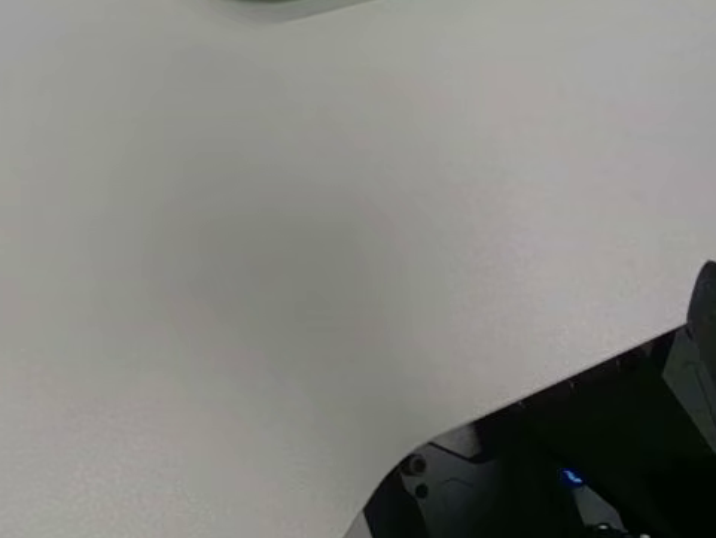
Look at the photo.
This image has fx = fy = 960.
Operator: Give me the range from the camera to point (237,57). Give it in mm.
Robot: 292
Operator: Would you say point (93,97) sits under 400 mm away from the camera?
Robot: yes
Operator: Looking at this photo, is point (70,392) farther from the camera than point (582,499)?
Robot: no
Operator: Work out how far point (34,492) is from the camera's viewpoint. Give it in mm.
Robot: 249
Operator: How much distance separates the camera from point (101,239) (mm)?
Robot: 266
